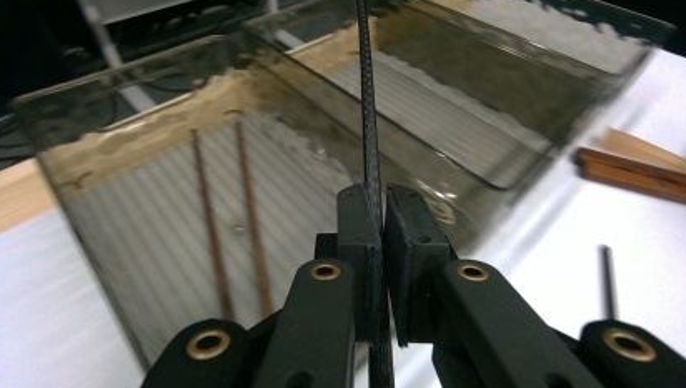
Q: Compute the depth of the black chopstick located at (368, 134) in camera coordinates. In metres, please.
A: 0.140 meters
Q: which of the point at (47, 332) and the bin located at (92, 149) does the camera see from farther away
A: the bin located at (92, 149)
Q: What's the camera depth reading for the point at (640, 64) (metres)?
A: 0.310 meters
Q: Would you say the point at (655, 47) is behind the point at (59, 285), depth-wise, from the camera's view? Yes or no?
A: yes
Q: what depth is the point at (140, 12) at
In metres, please.
A: 1.438 meters
Q: Distance of the bin located at (92, 149) relative to the black chopstick located at (368, 134) (metres)?
A: 0.257 meters
